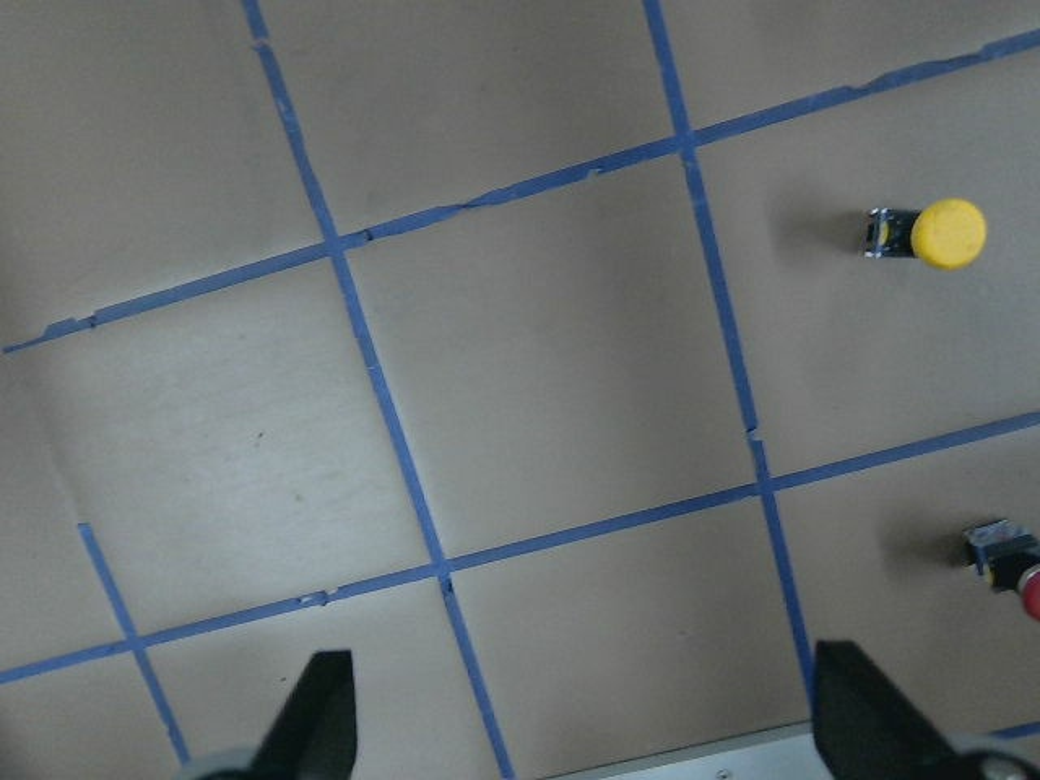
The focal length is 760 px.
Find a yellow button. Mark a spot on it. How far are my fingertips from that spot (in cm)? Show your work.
Where the fingertips would meet: pixel (578, 662), depth ≈ 16.0 cm
Yellow button: pixel (948, 236), depth ≈ 41.0 cm
Ahead = object depth - fingertip depth = 41.0 - 16.0 = 25.0 cm
Right of the fingertips ≈ 21.9 cm
Down from the fingertips ≈ -14.1 cm
Total distance = √(ahead² + right² + down²) = √(25.0² + 21.9² + (-14.1)²) = 36.1 cm
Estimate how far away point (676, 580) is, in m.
0.546
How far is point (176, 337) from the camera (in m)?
0.520
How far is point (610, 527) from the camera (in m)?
0.539
